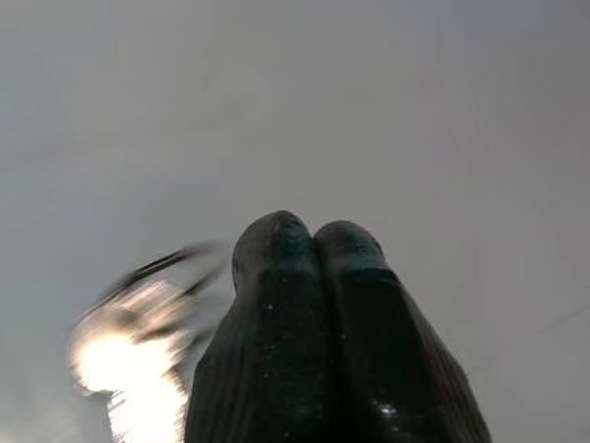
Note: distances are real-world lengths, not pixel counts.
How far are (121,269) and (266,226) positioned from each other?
0.06 meters

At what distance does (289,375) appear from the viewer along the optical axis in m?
0.06

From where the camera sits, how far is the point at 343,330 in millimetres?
67

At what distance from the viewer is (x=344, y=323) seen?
68 mm

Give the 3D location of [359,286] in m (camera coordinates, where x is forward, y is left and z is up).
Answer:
(0.072, -0.008, -0.009)

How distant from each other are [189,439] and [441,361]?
3.0cm

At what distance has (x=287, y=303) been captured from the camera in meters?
0.07

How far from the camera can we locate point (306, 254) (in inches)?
3.23

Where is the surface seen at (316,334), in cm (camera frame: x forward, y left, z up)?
(6.6, -0.2, -1.4)

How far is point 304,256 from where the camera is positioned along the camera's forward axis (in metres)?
0.08

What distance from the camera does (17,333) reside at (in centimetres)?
11.5

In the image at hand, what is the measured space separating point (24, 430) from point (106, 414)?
16 millimetres

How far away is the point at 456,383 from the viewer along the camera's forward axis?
2.50 inches

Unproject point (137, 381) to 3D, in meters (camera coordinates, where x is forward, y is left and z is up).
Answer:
(0.116, 0.034, -0.035)

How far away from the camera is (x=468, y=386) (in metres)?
0.07
